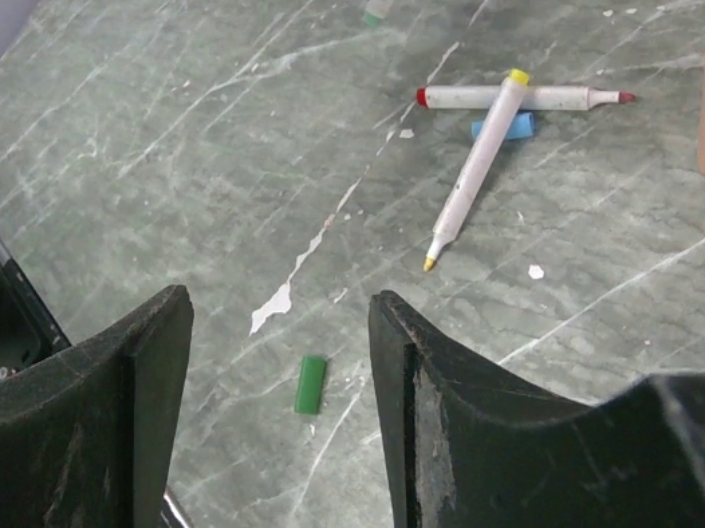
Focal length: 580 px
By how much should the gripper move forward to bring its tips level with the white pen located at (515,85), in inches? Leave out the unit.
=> 6.4
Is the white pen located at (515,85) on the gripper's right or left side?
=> right
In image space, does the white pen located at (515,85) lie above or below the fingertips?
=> above
